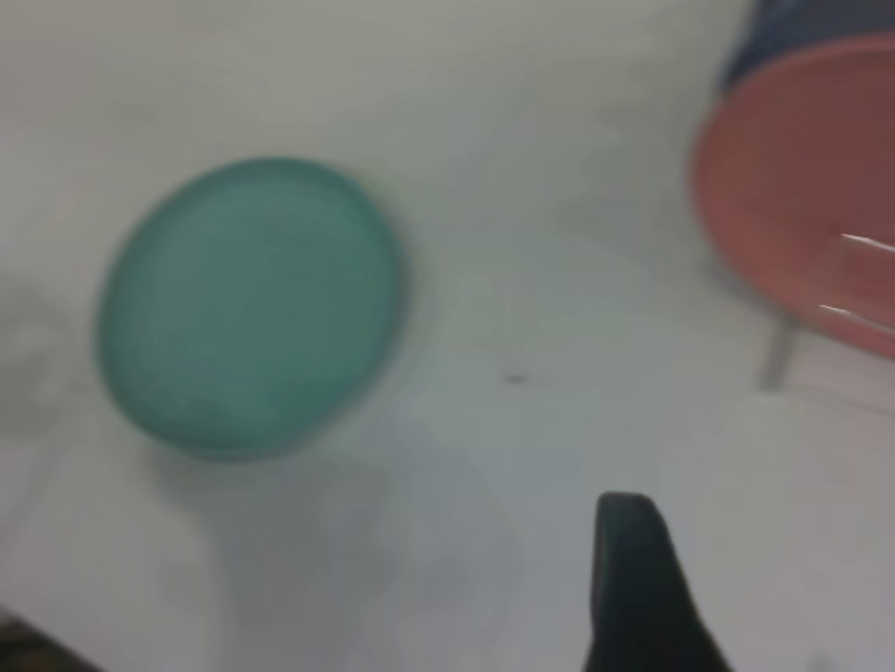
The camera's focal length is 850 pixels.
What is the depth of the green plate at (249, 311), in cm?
51.6
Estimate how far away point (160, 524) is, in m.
0.500
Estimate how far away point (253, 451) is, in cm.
49.6
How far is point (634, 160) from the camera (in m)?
0.517
